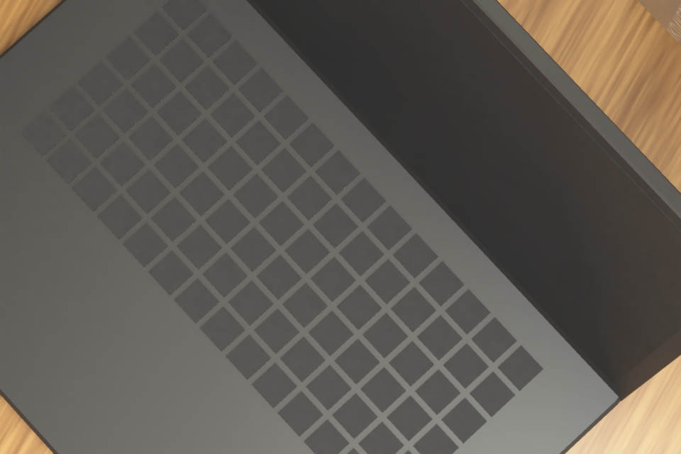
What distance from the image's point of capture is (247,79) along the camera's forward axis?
118.0 cm

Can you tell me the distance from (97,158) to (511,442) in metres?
0.249

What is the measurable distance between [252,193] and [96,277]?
88mm

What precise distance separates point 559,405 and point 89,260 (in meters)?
0.243

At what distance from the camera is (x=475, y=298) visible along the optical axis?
1.164 meters

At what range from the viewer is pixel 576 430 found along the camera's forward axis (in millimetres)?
1156

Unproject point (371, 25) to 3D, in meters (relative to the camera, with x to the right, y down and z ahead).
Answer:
(0.014, -0.093, 1.082)

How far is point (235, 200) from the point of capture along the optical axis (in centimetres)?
117.2

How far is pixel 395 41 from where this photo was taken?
1072mm

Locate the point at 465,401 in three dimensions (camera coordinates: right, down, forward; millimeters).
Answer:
(62, 86, 1157)

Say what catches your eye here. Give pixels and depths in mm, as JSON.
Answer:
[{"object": "laptop", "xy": [320, 233], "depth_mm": 1169}]

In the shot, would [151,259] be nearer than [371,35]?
No

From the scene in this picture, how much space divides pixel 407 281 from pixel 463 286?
28 mm

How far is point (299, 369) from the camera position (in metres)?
1.159

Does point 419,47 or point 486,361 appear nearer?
point 419,47

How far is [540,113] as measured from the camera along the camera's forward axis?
100.3 cm

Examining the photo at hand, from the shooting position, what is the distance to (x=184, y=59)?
118.1 cm

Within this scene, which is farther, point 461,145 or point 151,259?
point 151,259
